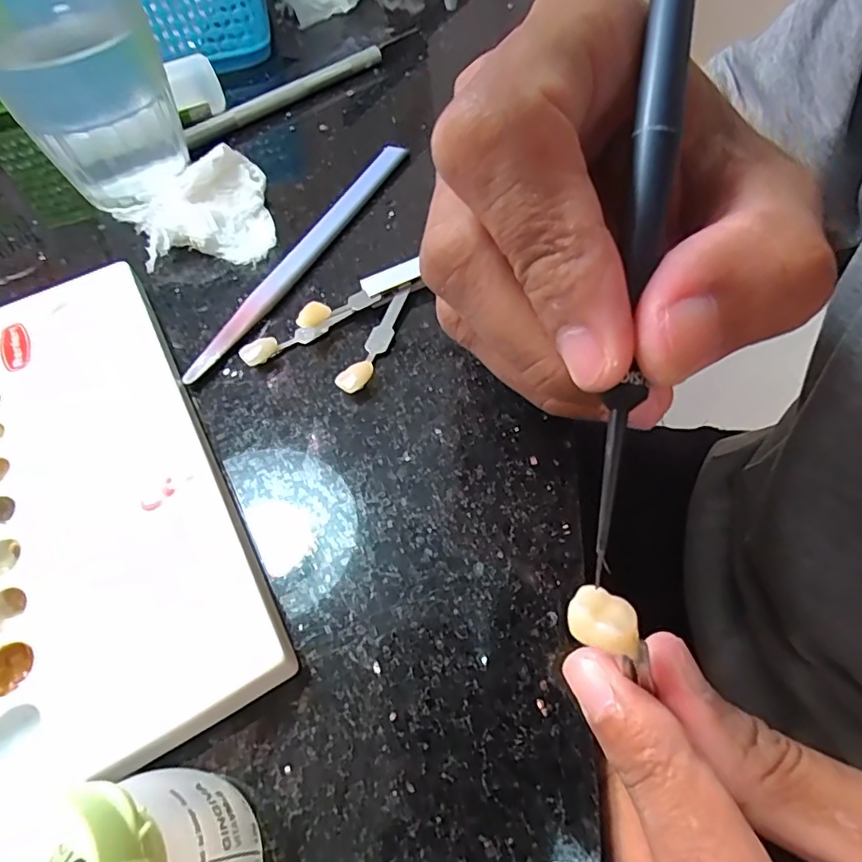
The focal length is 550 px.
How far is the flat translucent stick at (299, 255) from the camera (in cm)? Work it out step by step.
Edge pixels: (402, 147), (186, 385)
Actual size ≈ 11.7 cm
Size in the image = √((402 − 186)² + (385 − 147)²) = 321 px
Depth = focal length × actual size ÷ size in the image = 550 × 11.7 ÷ 321 = 20.0 cm
